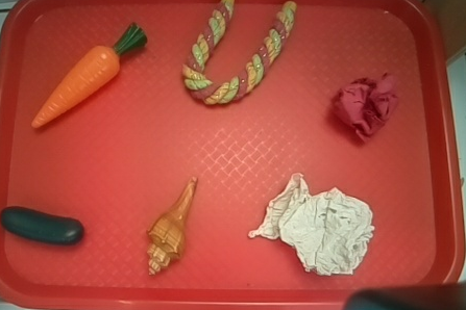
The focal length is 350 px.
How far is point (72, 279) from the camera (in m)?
0.283
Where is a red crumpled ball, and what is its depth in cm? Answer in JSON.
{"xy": [366, 104], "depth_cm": 28.2}
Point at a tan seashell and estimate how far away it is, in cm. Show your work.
Pixel: (171, 229)
Edge pixels: (154, 222), (185, 228)
Apparent span = √((185 − 154)² + (228 − 222)²) = 32 px
Actual span ≈ 2.4 cm
Distance = focal length × actual span ÷ apparent span = 350 × 2.4 ÷ 32 = 26.2 cm
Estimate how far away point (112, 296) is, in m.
0.274
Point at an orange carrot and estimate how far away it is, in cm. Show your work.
Pixel: (81, 81)
Edge pixels: (37, 128), (139, 26)
Apparent span = √((139 − 37)² + (128 − 26)²) = 144 px
Actual span ≈ 12.2 cm
Distance = focal length × actual span ÷ apparent span = 350 × 12.2 ÷ 144 = 29.7 cm
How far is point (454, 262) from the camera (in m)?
0.277
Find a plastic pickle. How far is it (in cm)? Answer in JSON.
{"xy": [42, 227], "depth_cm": 26.9}
